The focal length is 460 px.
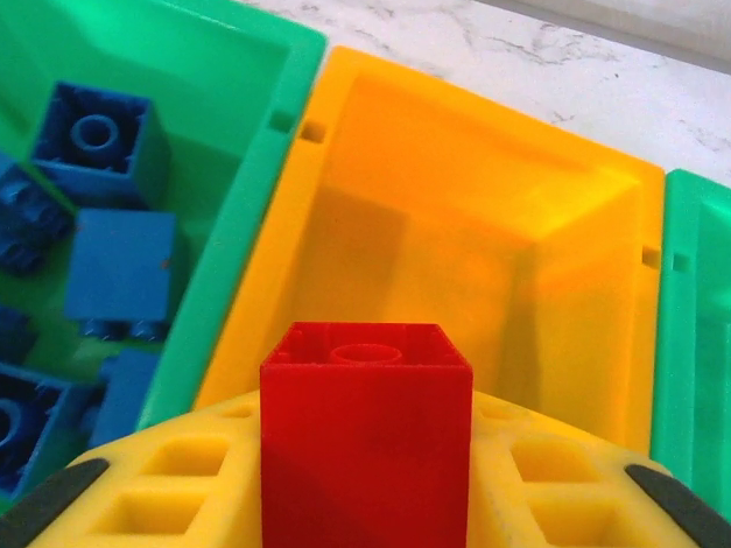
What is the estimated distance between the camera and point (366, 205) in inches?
8.17

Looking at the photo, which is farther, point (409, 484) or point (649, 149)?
point (649, 149)

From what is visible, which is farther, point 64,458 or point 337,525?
point 64,458

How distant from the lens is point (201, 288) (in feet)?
0.370

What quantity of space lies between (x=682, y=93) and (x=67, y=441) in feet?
1.165

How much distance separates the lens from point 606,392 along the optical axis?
0.453 feet

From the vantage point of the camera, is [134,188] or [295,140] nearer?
[295,140]

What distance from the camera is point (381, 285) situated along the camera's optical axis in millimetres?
202

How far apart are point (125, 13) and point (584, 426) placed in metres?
0.193

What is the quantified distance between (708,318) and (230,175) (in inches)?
9.60

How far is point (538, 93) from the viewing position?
0.828 ft

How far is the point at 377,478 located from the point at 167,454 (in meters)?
0.033

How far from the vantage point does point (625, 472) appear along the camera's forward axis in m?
0.062

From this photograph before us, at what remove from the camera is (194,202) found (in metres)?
0.194

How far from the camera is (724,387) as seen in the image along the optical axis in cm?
22.6

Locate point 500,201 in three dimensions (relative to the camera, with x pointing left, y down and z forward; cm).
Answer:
(-5.4, -2.9, 18.4)

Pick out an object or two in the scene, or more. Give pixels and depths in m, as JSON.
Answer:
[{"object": "red brick", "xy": [365, 449], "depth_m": 0.067}, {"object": "empty yellow-orange bin", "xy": [456, 227], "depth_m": 0.210}]

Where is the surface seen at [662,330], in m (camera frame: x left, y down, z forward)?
(-0.090, 0.017, 0.138)
